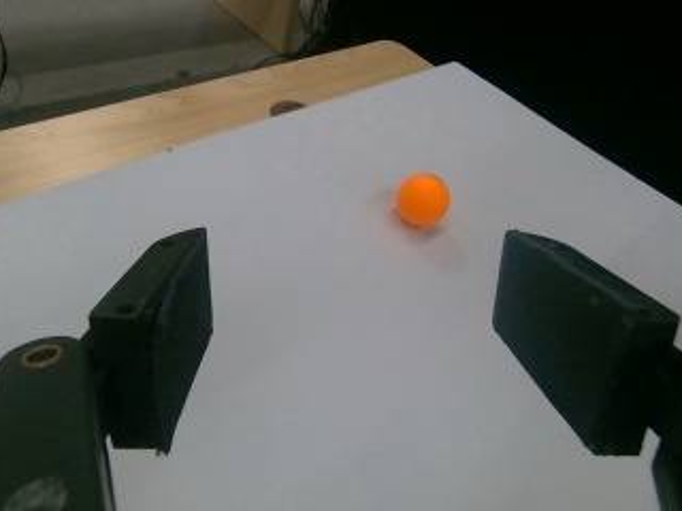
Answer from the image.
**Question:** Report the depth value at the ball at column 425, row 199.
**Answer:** 0.349 meters.

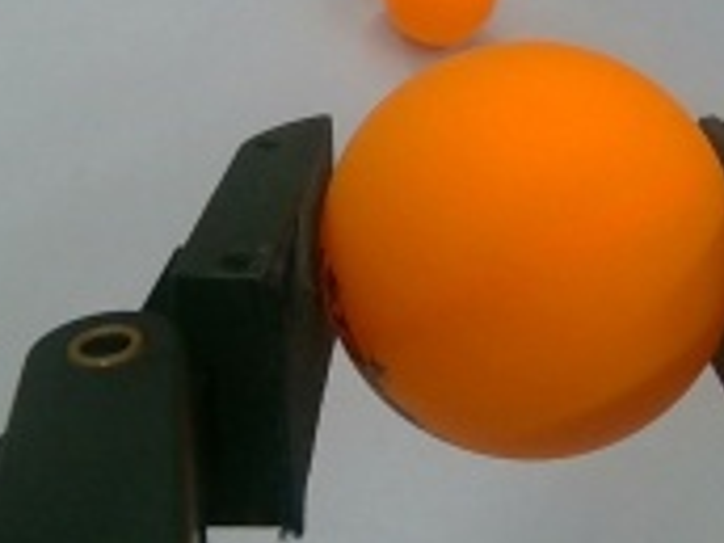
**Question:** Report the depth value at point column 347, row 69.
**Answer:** 0.312 meters.

